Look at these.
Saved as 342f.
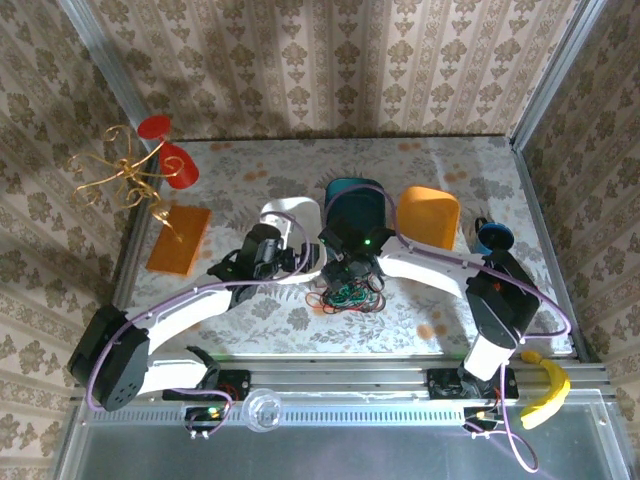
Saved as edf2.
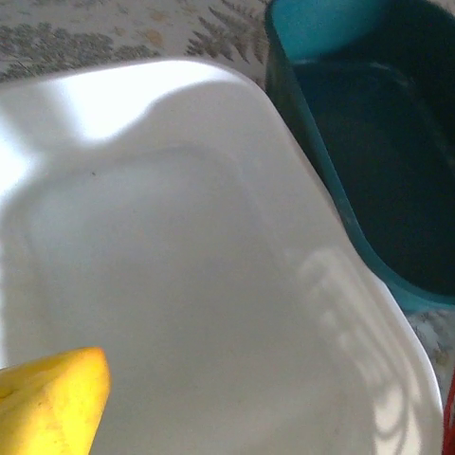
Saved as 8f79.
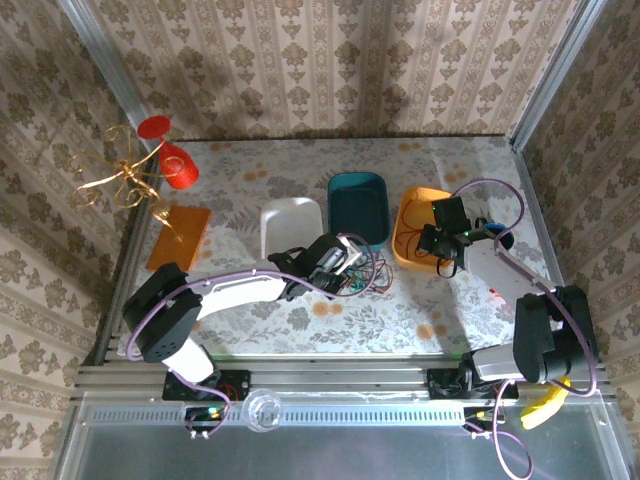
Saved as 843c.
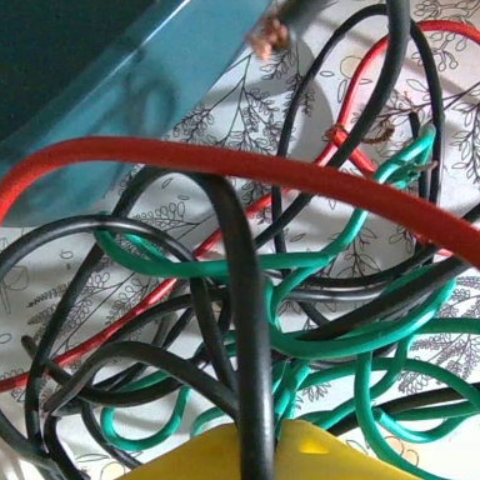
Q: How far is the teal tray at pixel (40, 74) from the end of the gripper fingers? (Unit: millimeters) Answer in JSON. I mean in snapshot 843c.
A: {"estimate_mm": 155}
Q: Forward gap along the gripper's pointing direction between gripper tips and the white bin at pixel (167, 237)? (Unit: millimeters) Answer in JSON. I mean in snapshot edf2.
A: {"estimate_mm": 130}
